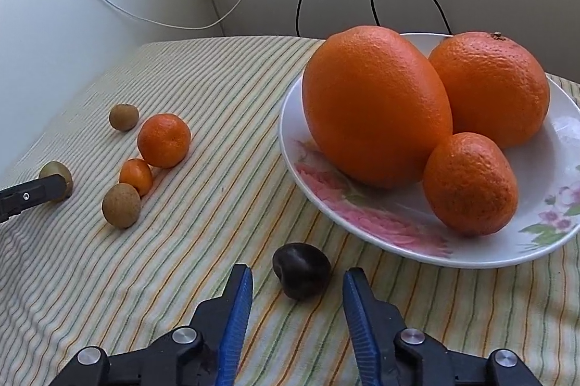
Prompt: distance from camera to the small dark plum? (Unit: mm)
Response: 126

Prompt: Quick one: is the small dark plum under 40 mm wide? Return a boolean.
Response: True

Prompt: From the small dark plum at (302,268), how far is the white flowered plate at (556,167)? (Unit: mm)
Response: 138

